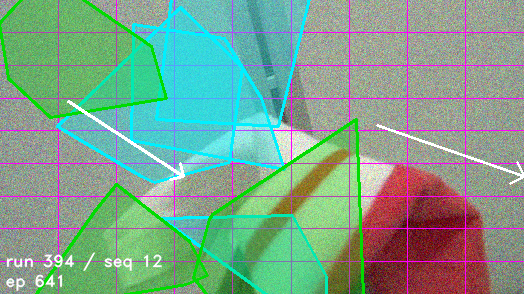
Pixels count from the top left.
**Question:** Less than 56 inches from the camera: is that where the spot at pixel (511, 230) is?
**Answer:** yes

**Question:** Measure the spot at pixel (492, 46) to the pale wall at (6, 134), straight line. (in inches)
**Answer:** About 28.6 inches, straight-line.

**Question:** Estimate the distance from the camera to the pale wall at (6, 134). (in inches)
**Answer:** It's about 16.2 inches away.

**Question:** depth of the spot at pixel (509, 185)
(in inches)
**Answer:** 25.3 inches from the camera.

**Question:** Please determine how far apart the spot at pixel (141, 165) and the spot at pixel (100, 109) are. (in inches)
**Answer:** They're about 3.3 inches apart.

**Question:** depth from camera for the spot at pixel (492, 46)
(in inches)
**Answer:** Its depth is about 22.4 inches.

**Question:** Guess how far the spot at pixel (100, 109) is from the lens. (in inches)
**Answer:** I'd estimate 16.8 inches.

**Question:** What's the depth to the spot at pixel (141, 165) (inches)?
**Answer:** Approximately 17.7 inches.

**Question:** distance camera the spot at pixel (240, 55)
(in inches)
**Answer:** Around 17.9 inches.

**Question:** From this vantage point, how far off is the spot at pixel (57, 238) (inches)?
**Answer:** Its depth is about 17.7 inches.

